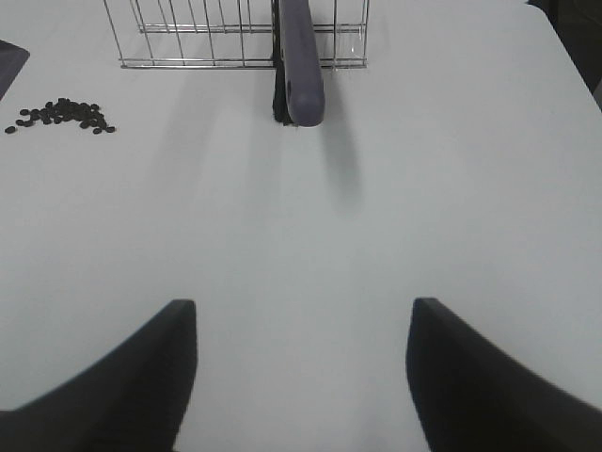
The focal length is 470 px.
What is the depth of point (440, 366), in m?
0.098
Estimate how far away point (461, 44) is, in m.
0.607
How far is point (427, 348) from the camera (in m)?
0.105
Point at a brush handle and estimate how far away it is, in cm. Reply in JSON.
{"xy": [306, 101], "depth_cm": 33.9}
